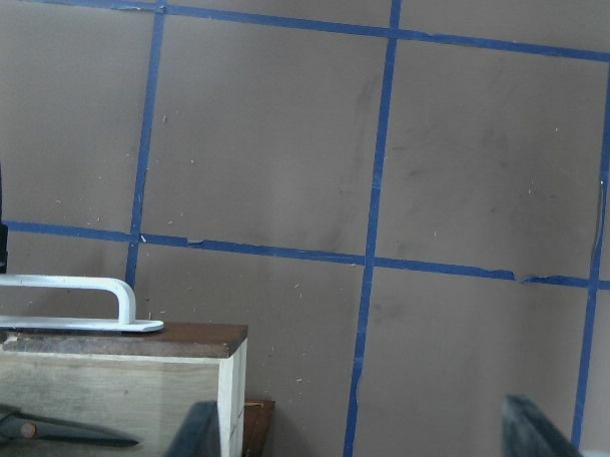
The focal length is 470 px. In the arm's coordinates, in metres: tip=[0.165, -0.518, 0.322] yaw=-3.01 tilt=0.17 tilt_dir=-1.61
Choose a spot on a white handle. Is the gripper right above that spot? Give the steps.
White handle: pixel (118, 288)
Spot straight below the gripper: (329, 316)
Error right in the picture ≈ -0.163 m
Error up in the picture ≈ 0.039 m
Picture right, in the arm's axes = (cos(yaw), sin(yaw)) = (cos(-3.01), sin(-3.01)) = (-0.991, -0.131)
Picture up, in the arm's axes = (-sin(yaw), cos(yaw)) = (0.131, -0.991)
Move = error right * picture right + error up * picture up = -0.163 * (-0.991, -0.131) + 0.039 * (0.131, -0.991) = (0.167, -0.017) m
Goal = tip + move = (0.165, -0.518) + (0.167, -0.017) = (0.332, -0.535) m
Length of the move = sqrt(0.167^2 + (-0.017)^2) = 0.168 m
Lined up (within 0.02 m)? 0.168 >= 0.02, so no
